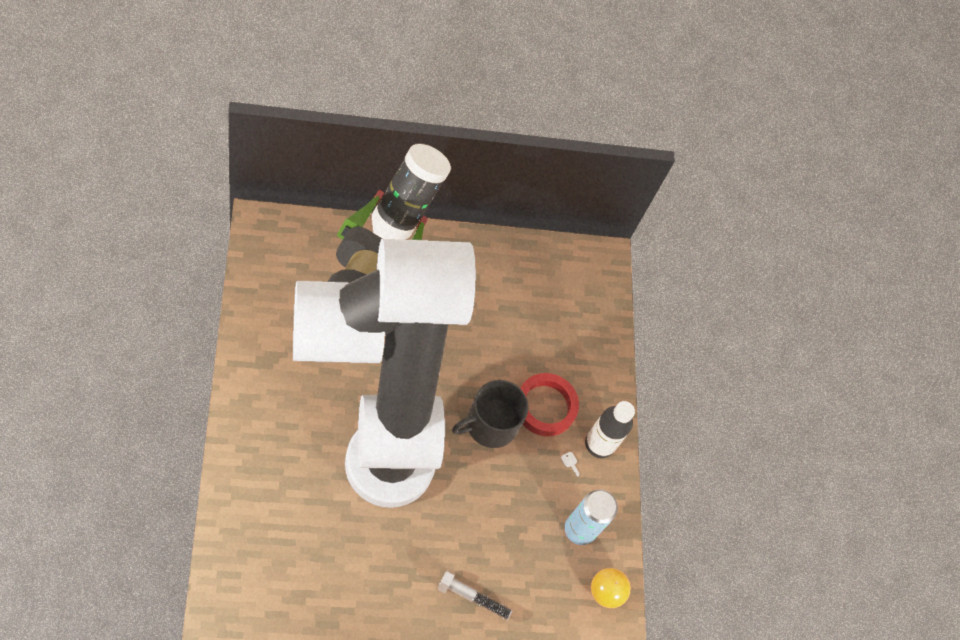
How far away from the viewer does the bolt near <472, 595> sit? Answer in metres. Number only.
1.93
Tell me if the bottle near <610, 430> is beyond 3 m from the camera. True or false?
false
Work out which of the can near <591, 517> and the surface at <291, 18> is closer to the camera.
can near <591, 517>
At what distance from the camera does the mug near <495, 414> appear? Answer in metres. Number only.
2.08
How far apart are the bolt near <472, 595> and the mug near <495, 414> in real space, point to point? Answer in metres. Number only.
0.31
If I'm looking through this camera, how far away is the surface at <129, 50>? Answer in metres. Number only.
3.29
